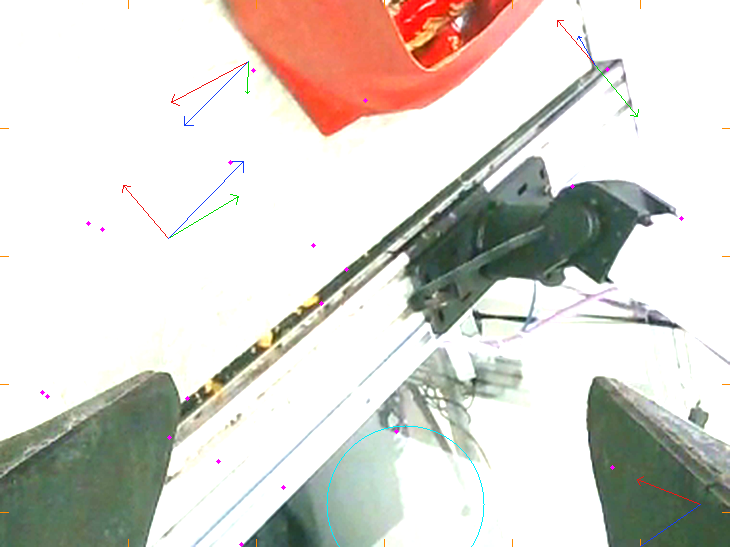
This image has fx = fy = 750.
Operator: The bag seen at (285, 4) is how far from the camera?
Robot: 37.7cm
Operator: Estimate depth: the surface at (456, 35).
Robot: 43.9cm
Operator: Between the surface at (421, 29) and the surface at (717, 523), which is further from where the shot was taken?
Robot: the surface at (421, 29)
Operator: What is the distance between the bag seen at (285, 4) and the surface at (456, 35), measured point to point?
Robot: 11.1cm
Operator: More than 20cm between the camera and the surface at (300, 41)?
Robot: yes
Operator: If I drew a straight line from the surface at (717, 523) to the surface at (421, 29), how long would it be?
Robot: 36.5cm
